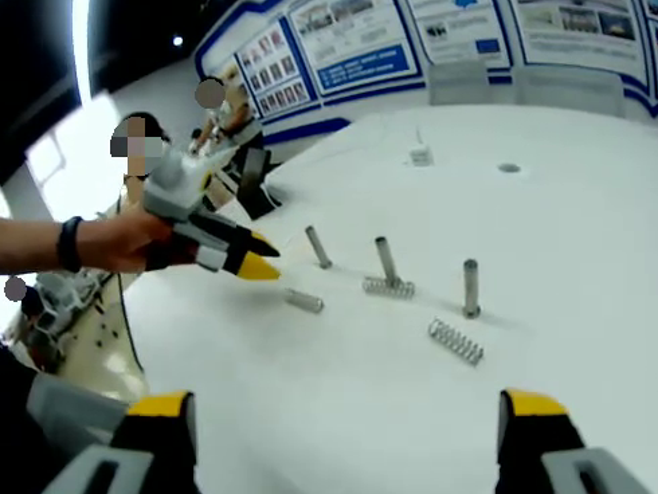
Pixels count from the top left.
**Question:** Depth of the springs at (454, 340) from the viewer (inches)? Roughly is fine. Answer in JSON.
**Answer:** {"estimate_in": 8}

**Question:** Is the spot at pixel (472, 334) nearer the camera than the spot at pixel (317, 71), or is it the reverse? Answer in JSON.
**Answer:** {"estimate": "spot at pixel (472, 334)"}

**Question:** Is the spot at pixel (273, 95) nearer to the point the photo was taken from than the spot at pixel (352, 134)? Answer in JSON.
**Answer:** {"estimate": false}

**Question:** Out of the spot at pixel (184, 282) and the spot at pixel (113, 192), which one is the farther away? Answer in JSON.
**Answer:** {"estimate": "spot at pixel (113, 192)"}

